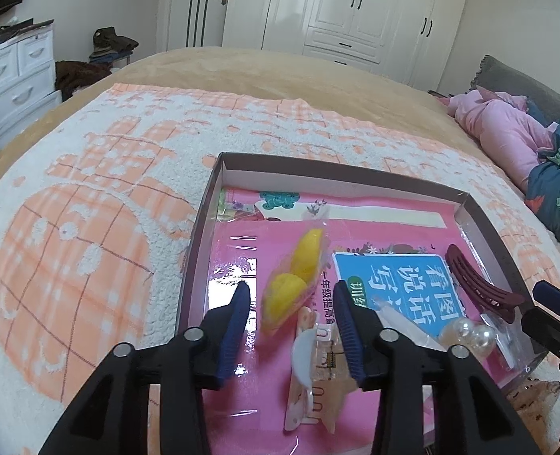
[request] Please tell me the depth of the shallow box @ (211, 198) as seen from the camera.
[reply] 17.9cm
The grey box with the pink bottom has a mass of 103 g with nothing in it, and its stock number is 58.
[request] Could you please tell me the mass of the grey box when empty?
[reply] 103 g
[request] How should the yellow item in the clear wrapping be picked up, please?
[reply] Grip it gently around the middle so that the wrapping doesn't tear.
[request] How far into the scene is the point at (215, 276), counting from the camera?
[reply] 16.4cm
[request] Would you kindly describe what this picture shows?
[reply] A dark gripper reaches over a grey box with a pink bottom holding assorted small items, set on a bed with a patterned cover, with white cabinets in the background.
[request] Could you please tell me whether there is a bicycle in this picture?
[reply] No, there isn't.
